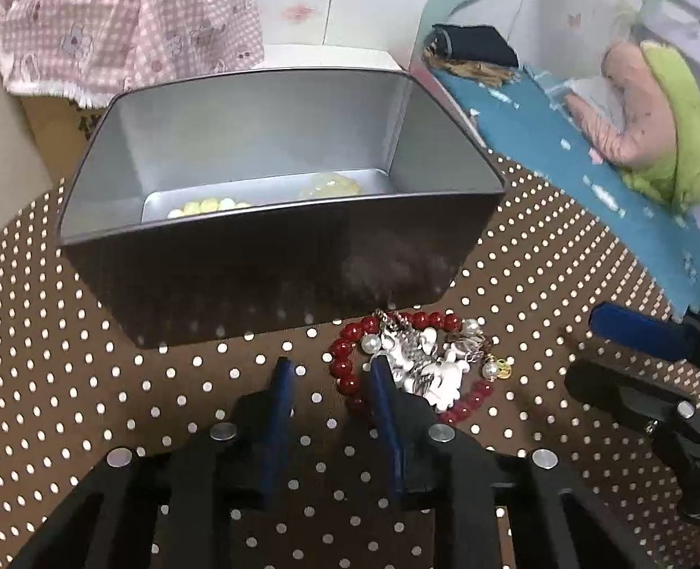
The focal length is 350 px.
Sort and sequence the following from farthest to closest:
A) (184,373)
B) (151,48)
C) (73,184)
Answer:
(151,48)
(184,373)
(73,184)

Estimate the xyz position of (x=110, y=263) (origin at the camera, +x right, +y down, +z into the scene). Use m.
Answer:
(-0.067, -0.006, 0.081)

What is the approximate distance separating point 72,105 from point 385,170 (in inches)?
33.49

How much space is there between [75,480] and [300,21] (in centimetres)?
151.0

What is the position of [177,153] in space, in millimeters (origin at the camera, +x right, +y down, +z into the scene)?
(-88, -67, 154)

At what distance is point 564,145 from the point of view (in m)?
0.939

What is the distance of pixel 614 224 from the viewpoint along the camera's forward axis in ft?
2.468

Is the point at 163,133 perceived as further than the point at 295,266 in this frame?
Yes

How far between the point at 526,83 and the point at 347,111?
154.1cm

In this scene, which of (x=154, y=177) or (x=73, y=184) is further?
(x=154, y=177)

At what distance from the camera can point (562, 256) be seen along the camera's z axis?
0.195 m

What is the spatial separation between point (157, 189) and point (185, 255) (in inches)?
4.32

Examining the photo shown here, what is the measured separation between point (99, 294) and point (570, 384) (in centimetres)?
16.5

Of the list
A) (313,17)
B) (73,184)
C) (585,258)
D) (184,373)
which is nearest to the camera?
(73,184)

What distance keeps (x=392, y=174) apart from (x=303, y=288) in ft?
0.355

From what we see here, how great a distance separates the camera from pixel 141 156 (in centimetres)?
14.3

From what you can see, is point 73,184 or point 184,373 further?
point 184,373

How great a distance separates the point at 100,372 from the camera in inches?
4.56

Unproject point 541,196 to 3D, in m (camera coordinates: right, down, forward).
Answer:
(0.145, -0.065, 0.227)

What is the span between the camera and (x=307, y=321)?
0.141m

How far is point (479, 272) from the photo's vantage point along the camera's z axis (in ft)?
0.577

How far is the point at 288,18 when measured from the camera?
1.068 m

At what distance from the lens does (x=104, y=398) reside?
0.362 ft
